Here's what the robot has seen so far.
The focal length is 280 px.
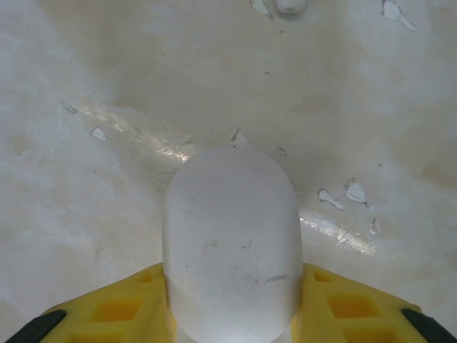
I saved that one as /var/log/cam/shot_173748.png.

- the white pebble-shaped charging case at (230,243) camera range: 7.8 centimeters
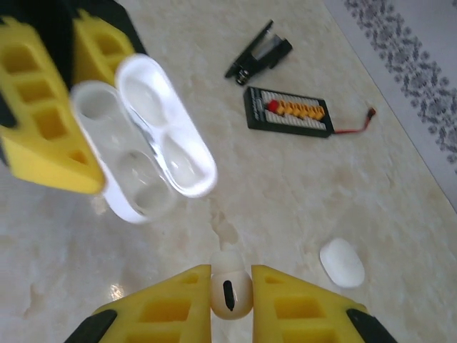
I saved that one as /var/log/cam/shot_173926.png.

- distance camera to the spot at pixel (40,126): 10.0 centimeters
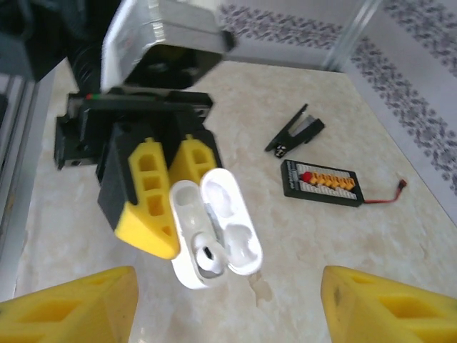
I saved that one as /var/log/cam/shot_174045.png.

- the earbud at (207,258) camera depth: 14.1 centimeters
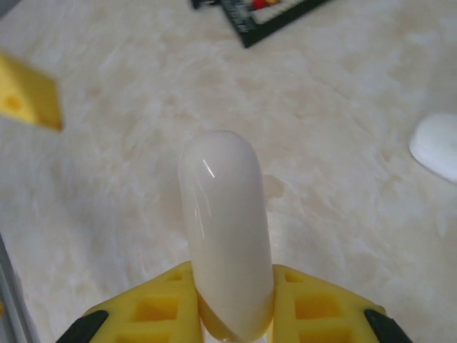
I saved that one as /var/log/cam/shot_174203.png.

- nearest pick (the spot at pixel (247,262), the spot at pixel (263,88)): the spot at pixel (247,262)
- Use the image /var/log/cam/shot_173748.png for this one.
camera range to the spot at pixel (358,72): 10.8 centimeters
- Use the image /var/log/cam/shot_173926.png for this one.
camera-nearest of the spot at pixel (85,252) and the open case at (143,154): the open case at (143,154)
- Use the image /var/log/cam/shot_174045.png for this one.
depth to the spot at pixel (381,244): 46.0 centimeters
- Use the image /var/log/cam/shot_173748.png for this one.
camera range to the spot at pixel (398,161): 10.6 centimeters
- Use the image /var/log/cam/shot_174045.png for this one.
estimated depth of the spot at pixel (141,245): 15.5 centimeters
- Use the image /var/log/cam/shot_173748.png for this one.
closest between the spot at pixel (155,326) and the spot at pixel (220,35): the spot at pixel (155,326)
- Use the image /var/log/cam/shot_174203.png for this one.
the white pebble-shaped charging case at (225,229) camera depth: 6.5 centimeters
